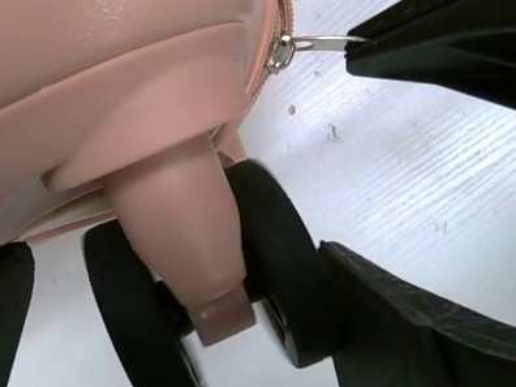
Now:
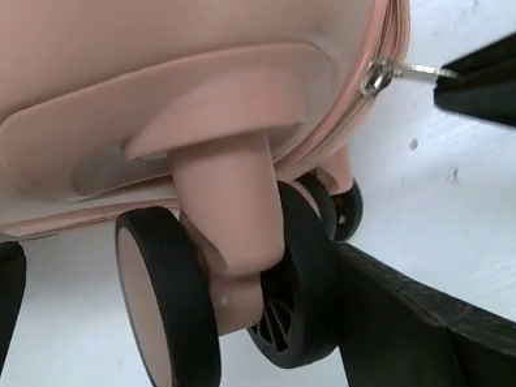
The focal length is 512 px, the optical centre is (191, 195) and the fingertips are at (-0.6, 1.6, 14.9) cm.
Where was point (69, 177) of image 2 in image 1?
out of view
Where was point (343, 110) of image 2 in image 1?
[253, 89]
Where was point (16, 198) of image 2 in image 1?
out of view
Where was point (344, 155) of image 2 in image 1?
[237, 133]
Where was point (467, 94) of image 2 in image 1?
[382, 56]
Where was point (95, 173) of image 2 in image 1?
[11, 214]
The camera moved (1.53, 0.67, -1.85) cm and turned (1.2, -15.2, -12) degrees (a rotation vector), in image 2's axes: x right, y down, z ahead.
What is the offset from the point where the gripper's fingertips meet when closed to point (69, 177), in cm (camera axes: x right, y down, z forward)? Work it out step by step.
Match in image 1: out of view, so can't triangulate
Depth: about 13.2 cm
Right of the camera = (x - centre x) * depth / focal length = (69 - 191) * 13.2 / 512 = -3.1 cm
Down from the camera = (y - centre y) * depth / focal length = (177 - 195) * 13.2 / 512 = -0.5 cm
From the fingertips = (right, down, depth) - fingertips = (-3.1, -0.5, 13.2) - (-0.6, 1.6, 14.9) = (-2.5, -2.1, -1.7) cm
Between the fingers? no
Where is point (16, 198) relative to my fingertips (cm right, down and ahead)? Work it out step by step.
Match in image 1: out of view, so can't triangulate
Depth: about 14.1 cm
Right of the camera = (x - centre x) * depth / focal length = (16 - 191) * 14.1 / 512 = -4.8 cm
Down from the camera = (y - centre y) * depth / focal length = (198 - 195) * 14.1 / 512 = 0.1 cm
From the fingertips = (right, down, depth) - fingertips = (-4.8, 0.1, 14.1) - (-0.6, 1.6, 14.9) = (-4.2, -1.5, -0.8) cm
Between the fingers? maybe
